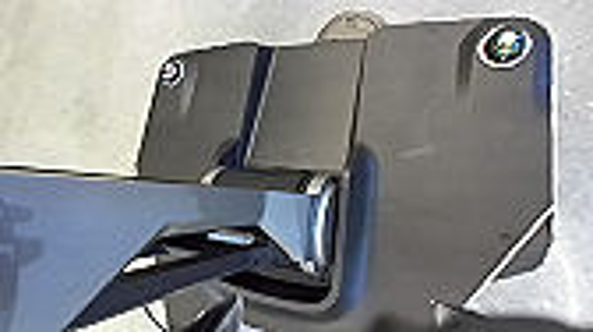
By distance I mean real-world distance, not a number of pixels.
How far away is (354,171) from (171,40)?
845mm

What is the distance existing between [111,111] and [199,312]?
0.85 metres

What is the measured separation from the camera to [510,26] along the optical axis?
15.28 inches

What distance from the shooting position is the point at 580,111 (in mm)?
574

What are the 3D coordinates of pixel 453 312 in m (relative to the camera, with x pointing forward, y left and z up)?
(0.104, -0.051, -0.048)

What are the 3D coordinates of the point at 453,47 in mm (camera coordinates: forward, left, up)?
(419, -208, 156)

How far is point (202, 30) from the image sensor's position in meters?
0.94

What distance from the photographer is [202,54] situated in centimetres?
60.4

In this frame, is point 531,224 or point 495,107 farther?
point 495,107

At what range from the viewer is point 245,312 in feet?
1.43

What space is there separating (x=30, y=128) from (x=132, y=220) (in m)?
1.45

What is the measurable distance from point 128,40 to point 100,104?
0.24 m

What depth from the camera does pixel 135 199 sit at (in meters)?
0.18

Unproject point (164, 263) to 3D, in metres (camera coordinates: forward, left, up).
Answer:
(0.216, 0.089, -0.066)

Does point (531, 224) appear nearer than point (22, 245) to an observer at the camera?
No

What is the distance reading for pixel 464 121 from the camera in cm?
39.7

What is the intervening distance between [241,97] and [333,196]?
26.6 cm

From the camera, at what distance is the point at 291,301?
1.277 ft

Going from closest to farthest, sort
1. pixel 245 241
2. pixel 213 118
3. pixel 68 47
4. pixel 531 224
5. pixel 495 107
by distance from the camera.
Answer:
pixel 245 241
pixel 531 224
pixel 495 107
pixel 213 118
pixel 68 47

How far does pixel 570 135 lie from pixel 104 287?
735mm

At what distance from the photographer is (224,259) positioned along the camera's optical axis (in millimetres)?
258

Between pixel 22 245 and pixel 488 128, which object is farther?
pixel 488 128

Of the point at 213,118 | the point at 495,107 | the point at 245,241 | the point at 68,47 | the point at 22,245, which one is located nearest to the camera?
the point at 22,245
